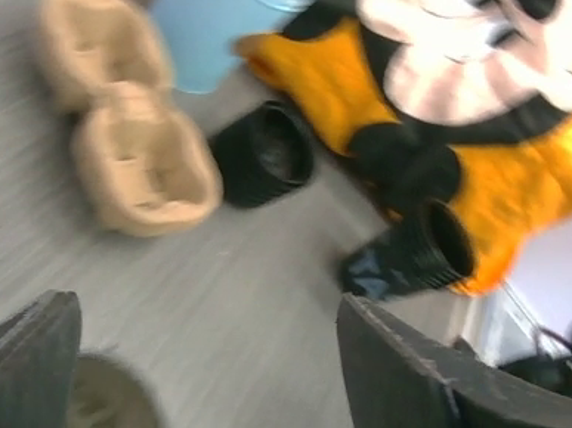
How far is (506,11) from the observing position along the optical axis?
626mm

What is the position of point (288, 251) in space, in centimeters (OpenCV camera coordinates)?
(0.2, 3.9, 60.8)

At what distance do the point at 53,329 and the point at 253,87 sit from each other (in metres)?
0.604

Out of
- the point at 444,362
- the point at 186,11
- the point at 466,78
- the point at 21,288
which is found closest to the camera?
the point at 444,362

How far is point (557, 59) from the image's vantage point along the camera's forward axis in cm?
61.9

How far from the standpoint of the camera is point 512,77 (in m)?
0.630

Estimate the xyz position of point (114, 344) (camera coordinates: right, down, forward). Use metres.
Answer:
(-0.127, 0.097, 0.417)

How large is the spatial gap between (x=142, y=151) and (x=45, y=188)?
0.089m

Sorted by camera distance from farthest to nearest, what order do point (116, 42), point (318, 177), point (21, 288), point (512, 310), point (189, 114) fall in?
point (512, 310) > point (318, 177) > point (189, 114) > point (116, 42) > point (21, 288)

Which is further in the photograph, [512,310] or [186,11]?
[512,310]

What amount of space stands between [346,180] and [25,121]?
0.414 m

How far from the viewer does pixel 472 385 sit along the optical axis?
88 millimetres

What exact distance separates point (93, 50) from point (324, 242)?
12.47 inches

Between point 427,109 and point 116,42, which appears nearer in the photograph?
point 116,42

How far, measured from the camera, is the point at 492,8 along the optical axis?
0.631 metres

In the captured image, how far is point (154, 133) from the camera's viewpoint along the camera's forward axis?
1.568ft

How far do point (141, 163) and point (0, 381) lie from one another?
1.338 ft

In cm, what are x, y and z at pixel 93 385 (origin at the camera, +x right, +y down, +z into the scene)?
(-11.2, 10.0, 32.4)

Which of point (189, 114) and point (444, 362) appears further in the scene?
point (189, 114)

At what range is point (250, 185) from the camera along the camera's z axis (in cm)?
54.4

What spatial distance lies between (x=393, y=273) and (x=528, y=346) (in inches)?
16.52

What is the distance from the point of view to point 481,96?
2.100 ft

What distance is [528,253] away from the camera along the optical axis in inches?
35.77
